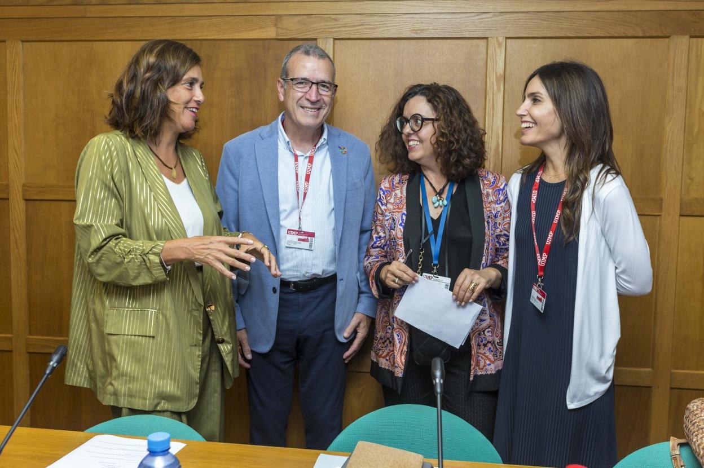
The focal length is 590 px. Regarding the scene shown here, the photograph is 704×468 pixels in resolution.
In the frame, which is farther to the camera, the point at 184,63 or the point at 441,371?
the point at 184,63

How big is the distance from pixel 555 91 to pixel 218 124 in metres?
1.65

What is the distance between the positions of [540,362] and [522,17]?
159 cm

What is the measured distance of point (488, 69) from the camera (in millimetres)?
2756

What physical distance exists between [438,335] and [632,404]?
4.23 feet

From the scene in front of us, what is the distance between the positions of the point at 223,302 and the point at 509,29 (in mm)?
1776

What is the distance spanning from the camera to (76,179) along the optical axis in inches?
80.8

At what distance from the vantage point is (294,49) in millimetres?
2475

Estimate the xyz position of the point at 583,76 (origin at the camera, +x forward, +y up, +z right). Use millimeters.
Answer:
(2039, 542, 797)

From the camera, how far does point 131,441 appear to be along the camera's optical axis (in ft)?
4.96

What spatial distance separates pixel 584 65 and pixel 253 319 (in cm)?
162

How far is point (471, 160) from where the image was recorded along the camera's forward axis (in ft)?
7.64

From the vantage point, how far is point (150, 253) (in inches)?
75.6

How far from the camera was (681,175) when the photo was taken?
2719 mm

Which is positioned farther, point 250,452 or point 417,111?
point 417,111

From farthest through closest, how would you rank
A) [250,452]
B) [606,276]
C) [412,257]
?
[412,257] > [606,276] > [250,452]

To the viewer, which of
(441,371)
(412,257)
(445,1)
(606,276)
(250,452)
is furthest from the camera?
(445,1)

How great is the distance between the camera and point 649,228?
109 inches

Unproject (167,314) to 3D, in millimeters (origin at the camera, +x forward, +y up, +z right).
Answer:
(2035, -279, -636)

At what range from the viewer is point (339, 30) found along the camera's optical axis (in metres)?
2.81

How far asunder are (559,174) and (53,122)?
97.9 inches

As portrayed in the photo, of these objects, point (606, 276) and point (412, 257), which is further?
point (412, 257)

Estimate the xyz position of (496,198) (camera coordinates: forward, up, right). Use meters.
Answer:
(2.34, 0.14, 0.57)
